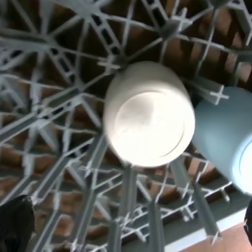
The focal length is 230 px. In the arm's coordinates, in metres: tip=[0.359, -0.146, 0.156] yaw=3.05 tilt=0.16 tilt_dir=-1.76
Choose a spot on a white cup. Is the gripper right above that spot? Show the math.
White cup: at (148, 115)
Going straight down, the gripper lands at: (139, 154)
Error right in the picture ≈ 0.005 m
Error up in the picture ≈ 0.028 m
Picture right, in the arm's axes = (cos(yaw), sin(yaw)) = (cos(3.05), sin(3.05)) = (-0.996, 0.091)
Picture up, in the arm's axes = (-sin(yaw), cos(yaw)) = (-0.091, -0.996)
Move = error right × picture right + error up × picture up = 0.005 × (-0.996, 0.091) + 0.028 × (-0.091, -0.996) = (-0.008, -0.027) m
Goal = tip + move = (0.359, -0.146) + (-0.008, -0.027) = (0.351, -0.173) m
Distance to move = √((-0.008)² + (-0.027)²) = 0.028 m
Lined up (within 0.02 m)? 0.028 ≥ 0.02, so no
